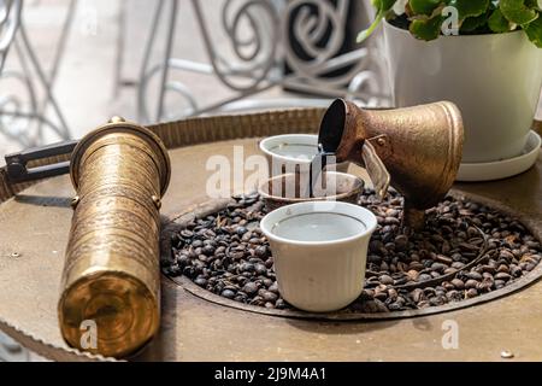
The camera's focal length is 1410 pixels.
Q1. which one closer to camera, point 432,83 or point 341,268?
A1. Point 341,268

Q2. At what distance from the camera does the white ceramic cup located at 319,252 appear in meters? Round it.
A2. 0.73 m

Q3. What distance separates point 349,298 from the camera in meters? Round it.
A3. 0.75 m

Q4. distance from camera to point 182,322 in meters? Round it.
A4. 0.75 m

